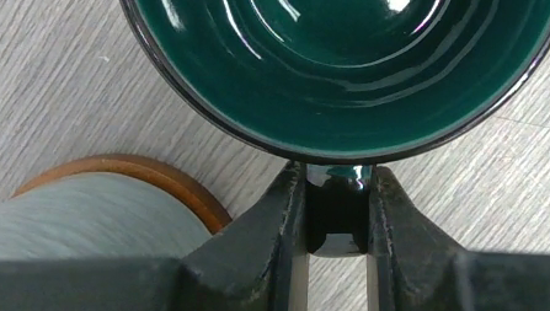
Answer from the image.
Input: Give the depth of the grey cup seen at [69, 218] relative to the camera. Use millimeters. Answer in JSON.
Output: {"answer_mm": 166}
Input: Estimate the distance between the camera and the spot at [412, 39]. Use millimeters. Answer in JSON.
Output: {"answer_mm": 132}
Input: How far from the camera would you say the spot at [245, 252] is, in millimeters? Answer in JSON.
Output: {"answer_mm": 86}
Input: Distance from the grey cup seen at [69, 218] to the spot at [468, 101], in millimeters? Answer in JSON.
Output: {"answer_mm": 121}
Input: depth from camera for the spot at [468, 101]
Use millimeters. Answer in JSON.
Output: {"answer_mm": 101}
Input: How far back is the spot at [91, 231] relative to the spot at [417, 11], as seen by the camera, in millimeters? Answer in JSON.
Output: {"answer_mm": 33}
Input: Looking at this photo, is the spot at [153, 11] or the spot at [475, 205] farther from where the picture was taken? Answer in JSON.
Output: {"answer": "spot at [475, 205]"}
